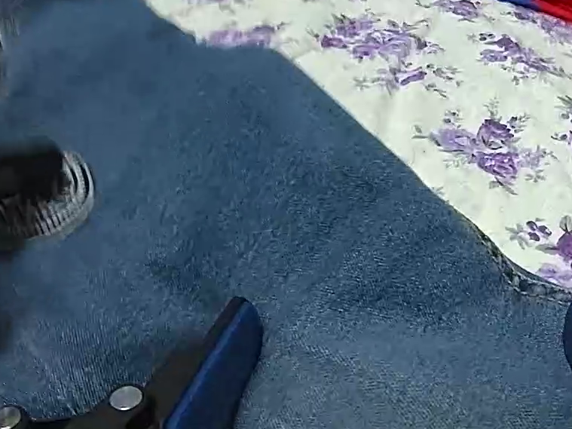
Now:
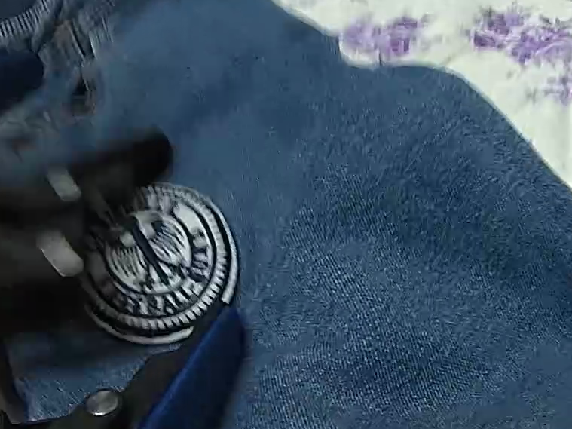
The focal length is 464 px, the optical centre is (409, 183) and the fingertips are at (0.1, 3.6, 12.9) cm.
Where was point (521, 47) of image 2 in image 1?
[363, 46]
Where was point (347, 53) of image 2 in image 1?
[210, 53]
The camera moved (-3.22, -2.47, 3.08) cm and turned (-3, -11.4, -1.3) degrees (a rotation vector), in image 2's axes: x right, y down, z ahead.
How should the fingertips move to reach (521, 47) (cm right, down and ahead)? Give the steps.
In image 1: (363, 46)
Lens distortion: too large to triangulate
Depth ≈ 23.3 cm
Right of the camera ≈ 5.9 cm
Down from the camera ≈ -7.2 cm
From the fingertips = (right, down, depth) - fingertips = (5.9, -7.2, 23.3) - (0.1, 3.6, 12.9) = (5.8, -10.8, 10.4) cm
Between the fingers? no
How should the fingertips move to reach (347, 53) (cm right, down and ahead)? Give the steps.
In image 1: (210, 53)
Lens distortion: too large to triangulate
Depth ≈ 21.9 cm
Right of the camera ≈ -3.0 cm
Down from the camera ≈ -6.4 cm
From the fingertips = (right, down, depth) - fingertips = (-3.0, -6.4, 21.9) - (0.1, 3.6, 12.9) = (-3.1, -10.0, 9.0) cm
Between the fingers? no
